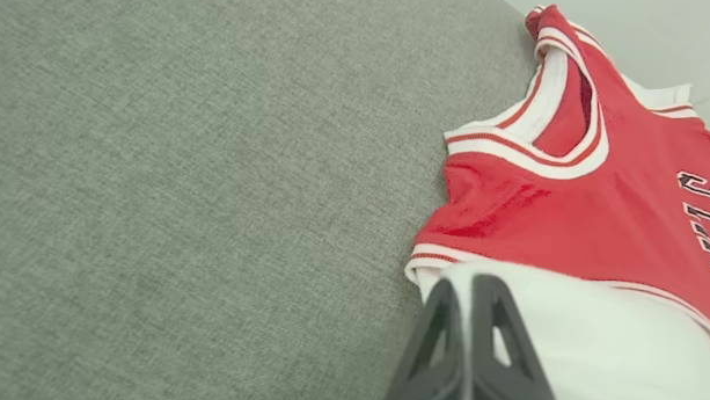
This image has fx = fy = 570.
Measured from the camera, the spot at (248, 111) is 0.216 m away.
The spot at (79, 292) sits 0.159 m from the camera.
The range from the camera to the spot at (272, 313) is 0.172 m.
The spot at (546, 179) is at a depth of 0.243 m.
